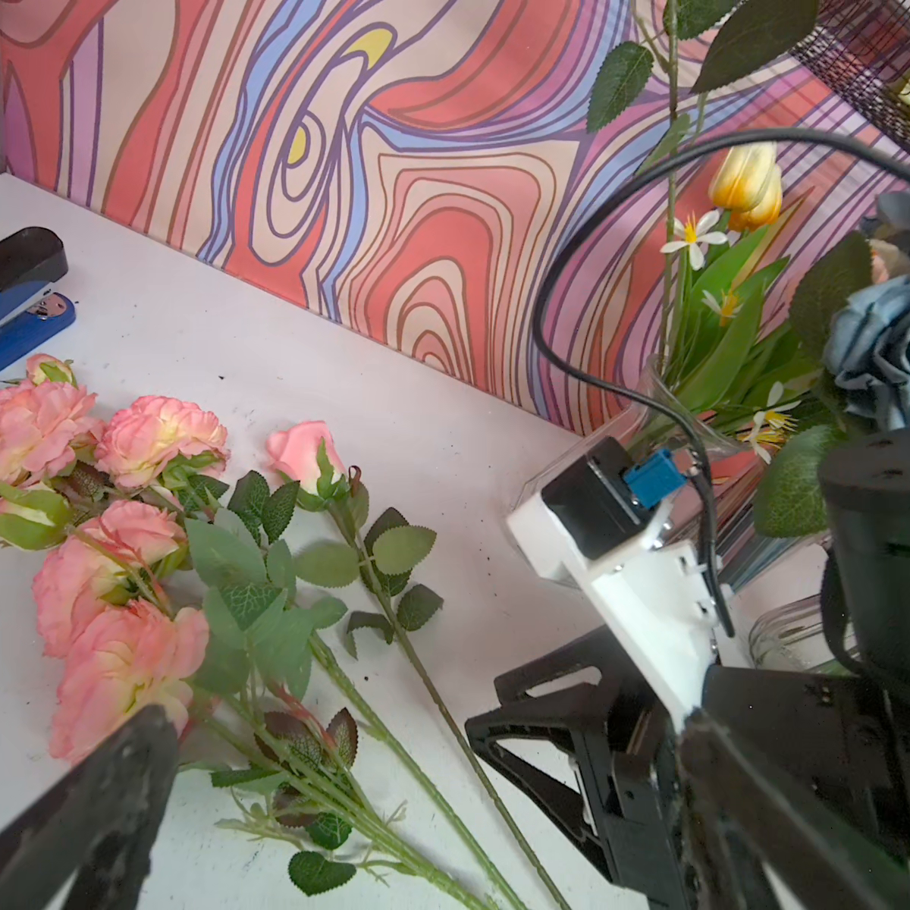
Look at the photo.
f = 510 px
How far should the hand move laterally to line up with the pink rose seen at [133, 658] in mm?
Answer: left: 118
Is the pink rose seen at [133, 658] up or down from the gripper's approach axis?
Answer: down
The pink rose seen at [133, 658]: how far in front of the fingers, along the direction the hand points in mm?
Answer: 89
